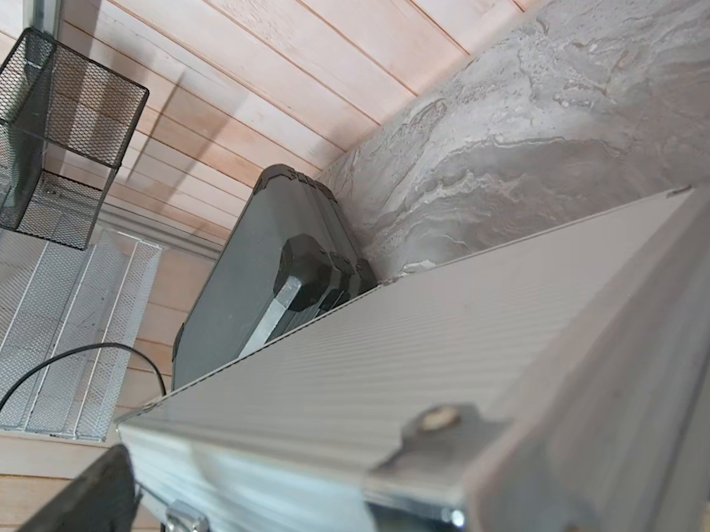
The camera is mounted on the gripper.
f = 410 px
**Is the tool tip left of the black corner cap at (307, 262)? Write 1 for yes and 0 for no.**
0

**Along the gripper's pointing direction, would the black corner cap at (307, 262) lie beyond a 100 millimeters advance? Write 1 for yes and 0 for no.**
1

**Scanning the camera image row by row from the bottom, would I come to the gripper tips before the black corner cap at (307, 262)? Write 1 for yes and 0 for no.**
1

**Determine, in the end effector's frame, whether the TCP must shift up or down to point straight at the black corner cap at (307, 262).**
down

